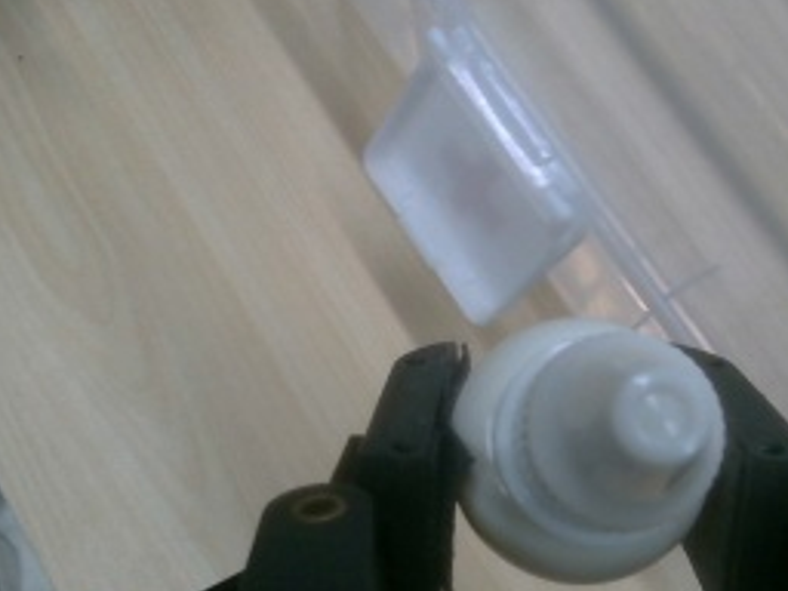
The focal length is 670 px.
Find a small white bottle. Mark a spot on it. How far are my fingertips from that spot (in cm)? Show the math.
Where the fingertips would meet: at (547, 389), depth ≈ 11.2 cm
Small white bottle: at (589, 423), depth ≈ 7.2 cm
Ahead = object depth − fingertip depth = 7.2 − 11.2 = -4.0 cm
Right of the fingertips ≈ 0.1 cm
Down from the fingertips ≈ 0.1 cm
Distance = √(ahead² + right² + down²) = √((-4.0)² + 0.1² + 0.1²) = 4.0 cm
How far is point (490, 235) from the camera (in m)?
0.199
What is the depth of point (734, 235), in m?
0.270
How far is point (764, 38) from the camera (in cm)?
28.4
